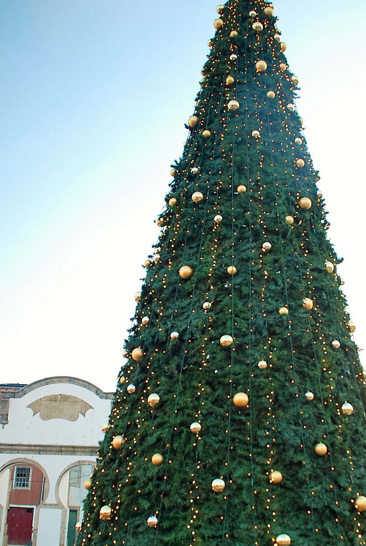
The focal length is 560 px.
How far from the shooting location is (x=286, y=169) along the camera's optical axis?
712cm

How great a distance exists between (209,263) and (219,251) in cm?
20

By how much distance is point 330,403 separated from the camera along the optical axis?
573cm

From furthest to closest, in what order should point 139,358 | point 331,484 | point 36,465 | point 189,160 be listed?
point 36,465 → point 189,160 → point 139,358 → point 331,484

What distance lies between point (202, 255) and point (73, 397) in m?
16.3

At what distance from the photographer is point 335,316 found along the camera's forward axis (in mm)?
6428

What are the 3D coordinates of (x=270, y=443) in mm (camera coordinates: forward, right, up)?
(5379, 869, -1695)

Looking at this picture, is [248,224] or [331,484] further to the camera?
[248,224]

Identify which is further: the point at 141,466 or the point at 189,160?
the point at 189,160

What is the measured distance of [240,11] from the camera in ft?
28.0

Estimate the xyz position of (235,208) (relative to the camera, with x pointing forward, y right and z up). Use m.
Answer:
(6.77, 0.64, 0.77)

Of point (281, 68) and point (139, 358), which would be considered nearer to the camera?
point (139, 358)

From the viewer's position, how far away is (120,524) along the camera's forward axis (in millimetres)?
5479

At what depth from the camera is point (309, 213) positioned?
6950mm

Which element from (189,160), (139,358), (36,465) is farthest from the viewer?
(36,465)

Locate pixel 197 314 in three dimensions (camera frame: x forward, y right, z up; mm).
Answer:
(6201, 165, -466)

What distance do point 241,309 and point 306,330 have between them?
29.3 inches

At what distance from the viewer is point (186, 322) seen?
6222mm

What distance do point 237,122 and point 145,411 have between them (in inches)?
154

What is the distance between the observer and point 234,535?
196 inches

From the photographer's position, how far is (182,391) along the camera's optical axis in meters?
5.89

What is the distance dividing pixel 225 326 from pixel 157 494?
1.89 metres

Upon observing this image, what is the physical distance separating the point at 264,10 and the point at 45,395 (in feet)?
55.6
